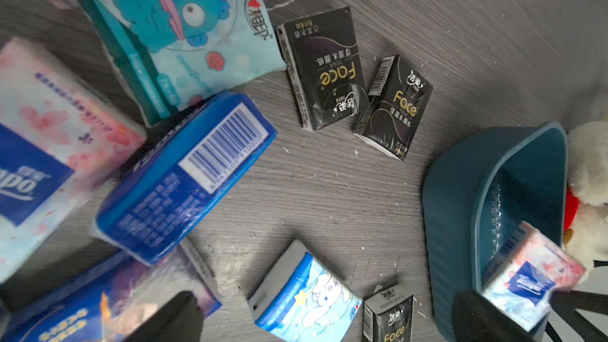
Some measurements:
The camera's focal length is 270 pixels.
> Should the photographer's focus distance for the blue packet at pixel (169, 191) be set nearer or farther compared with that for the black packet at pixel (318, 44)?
nearer
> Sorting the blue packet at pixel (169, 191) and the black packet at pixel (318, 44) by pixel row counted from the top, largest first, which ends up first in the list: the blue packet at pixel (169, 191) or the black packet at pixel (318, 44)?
the blue packet
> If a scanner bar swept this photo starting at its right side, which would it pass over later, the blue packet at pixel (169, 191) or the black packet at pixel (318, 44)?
the blue packet
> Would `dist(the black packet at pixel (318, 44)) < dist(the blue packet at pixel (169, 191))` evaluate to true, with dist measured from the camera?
no
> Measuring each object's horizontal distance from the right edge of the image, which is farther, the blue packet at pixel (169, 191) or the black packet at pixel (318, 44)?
the blue packet
